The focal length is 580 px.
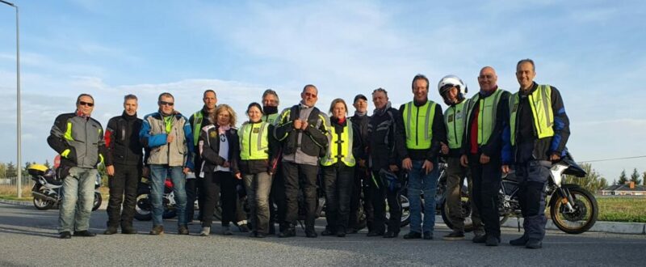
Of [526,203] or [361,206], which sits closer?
[526,203]

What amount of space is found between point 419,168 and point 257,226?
205cm

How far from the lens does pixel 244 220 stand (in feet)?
26.0

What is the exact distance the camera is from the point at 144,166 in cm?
766

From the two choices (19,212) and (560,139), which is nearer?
(560,139)

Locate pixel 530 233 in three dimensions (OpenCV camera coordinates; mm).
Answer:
(2065, 990, 5770)

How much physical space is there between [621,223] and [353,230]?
12.4 ft

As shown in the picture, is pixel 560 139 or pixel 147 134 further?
pixel 147 134

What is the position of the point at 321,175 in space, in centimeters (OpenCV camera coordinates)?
(-2, 56, 762)

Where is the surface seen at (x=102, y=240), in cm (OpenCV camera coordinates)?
(-252, 123, 666)

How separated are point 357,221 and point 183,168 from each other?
2.42 meters

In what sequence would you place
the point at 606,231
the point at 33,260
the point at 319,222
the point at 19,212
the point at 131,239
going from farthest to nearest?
the point at 19,212, the point at 319,222, the point at 606,231, the point at 131,239, the point at 33,260

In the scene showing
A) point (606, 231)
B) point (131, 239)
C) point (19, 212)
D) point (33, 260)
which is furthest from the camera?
point (19, 212)

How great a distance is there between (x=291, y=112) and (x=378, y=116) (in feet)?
3.56

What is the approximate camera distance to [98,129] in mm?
7281

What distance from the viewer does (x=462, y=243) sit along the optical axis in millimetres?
6234

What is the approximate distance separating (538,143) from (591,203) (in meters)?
2.20

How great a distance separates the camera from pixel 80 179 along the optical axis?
7188mm

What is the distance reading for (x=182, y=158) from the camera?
7.48m

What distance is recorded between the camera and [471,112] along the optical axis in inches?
253

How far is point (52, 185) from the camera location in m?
13.4

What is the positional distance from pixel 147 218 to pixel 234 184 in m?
3.12

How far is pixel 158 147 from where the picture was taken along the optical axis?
7.33 m
